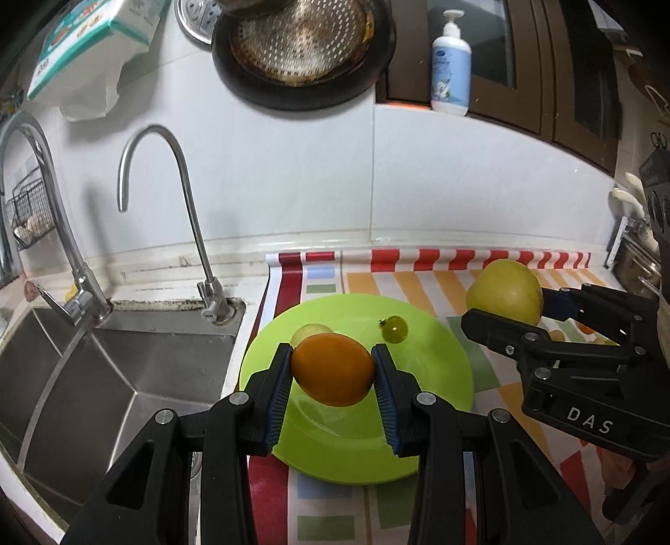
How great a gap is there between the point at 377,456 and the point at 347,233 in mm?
298

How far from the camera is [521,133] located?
27.5cm

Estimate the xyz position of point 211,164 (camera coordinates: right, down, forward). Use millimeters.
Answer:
(-168, -167, 301)

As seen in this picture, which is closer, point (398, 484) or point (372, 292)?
point (398, 484)

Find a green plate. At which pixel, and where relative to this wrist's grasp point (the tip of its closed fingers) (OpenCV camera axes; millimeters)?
(440, 377), offset (102, 53, 87)

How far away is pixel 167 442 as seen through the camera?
5.0 centimetres

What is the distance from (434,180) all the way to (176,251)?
41.9 cm

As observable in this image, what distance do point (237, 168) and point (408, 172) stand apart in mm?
235

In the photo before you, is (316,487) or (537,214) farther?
(537,214)

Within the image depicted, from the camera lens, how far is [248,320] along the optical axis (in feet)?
1.016

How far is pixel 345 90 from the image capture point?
241 mm

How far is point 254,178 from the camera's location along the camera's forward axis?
320 mm

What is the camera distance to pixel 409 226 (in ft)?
1.222

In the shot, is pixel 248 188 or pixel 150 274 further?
pixel 150 274

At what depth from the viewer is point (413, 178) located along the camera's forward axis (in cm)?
32.9

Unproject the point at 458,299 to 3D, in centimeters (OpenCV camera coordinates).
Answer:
(17.8, 2.0, 33.2)

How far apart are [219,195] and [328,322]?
23.5 cm

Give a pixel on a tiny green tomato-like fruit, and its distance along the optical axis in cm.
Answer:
[395,328], 25.7 cm

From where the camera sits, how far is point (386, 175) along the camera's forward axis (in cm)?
32.6
